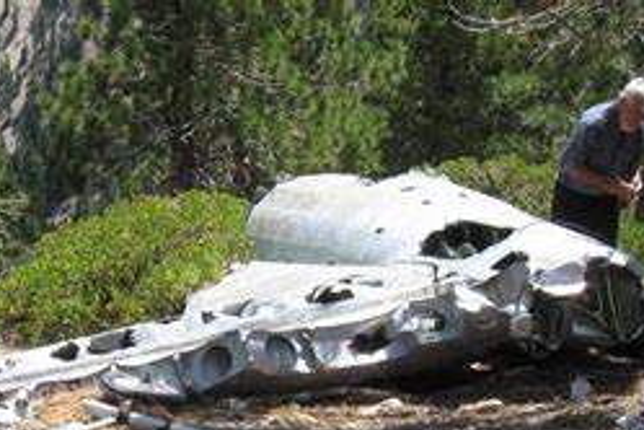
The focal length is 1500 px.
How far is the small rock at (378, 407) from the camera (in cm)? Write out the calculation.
Endpoints: (358, 412), (403, 402)
Real size ≈ 21.4 cm
Size in the image = √((403 - 358)² + (412 - 402)²) = 46 px
Distance from the camera = focal length · real size / size in the image = 1500 · 21.4 / 46 = 697.8 cm
